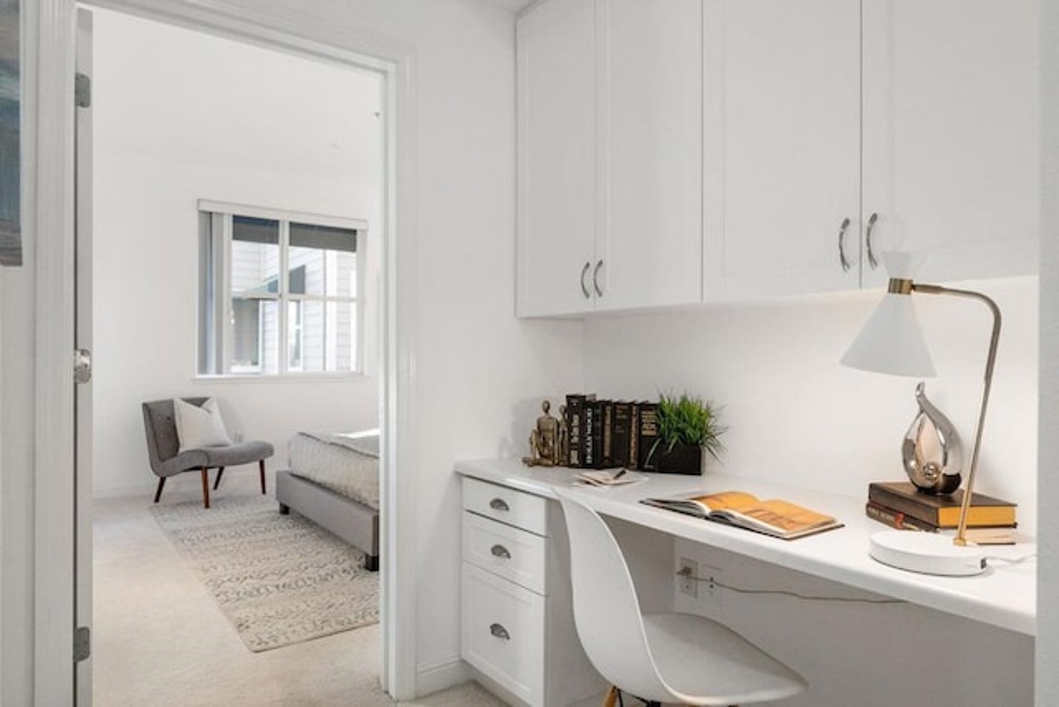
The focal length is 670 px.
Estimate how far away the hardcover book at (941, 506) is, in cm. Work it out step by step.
Edges: (866, 502), (1016, 513)
Actual span ≈ 32.5 cm
Span in pixels = √((1016 − 866)² + (513 − 502)²) = 150 px
Distance from the camera = focal length × actual span ÷ span in pixels = 670 × 32.5 ÷ 150 = 145.2 cm
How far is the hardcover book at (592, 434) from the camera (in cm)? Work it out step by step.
Edges: (591, 400), (591, 468)
Actual span ≈ 24.1 cm
Span in pixels = 468 − 400 = 68 px
Distance from the camera = focal length × actual span ÷ span in pixels = 670 × 24.1 ÷ 68 = 237.5 cm
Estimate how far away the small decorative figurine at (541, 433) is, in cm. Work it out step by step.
Edges: (548, 399), (530, 466)
Actual span ≈ 24.9 cm
Span in pixels = √((548 − 530)² + (466 − 399)²) = 69 px
Distance from the camera = focal length × actual span ÷ span in pixels = 670 × 24.9 ÷ 69 = 241.8 cm
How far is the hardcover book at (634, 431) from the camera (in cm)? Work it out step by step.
Edges: (635, 401), (633, 469)
Actual span ≈ 23.9 cm
Span in pixels = √((635 − 633)² + (469 − 401)²) = 68 px
Distance from the camera = focal length × actual span ÷ span in pixels = 670 × 23.9 ÷ 68 = 235.5 cm
